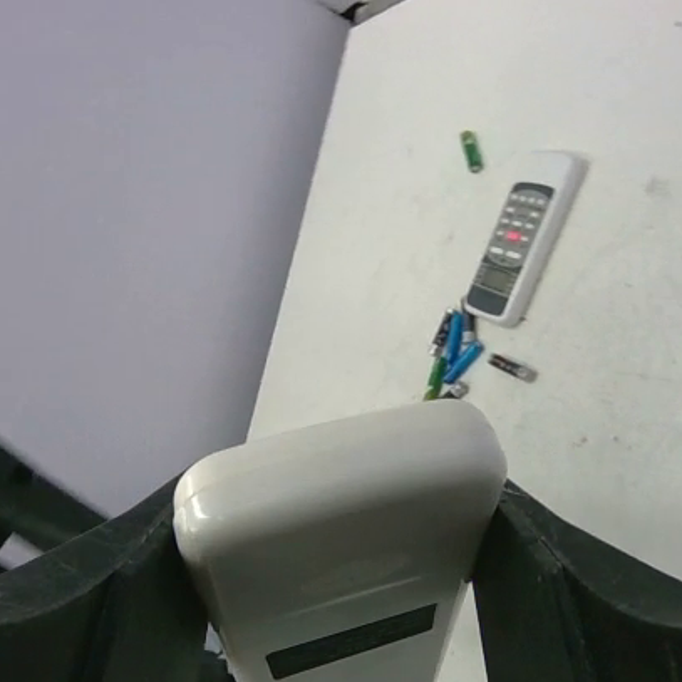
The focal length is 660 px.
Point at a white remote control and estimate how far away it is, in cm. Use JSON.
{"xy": [537, 206], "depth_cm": 48.9}
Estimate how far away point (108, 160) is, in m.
0.75
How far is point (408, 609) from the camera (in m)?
0.14
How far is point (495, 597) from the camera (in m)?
0.12
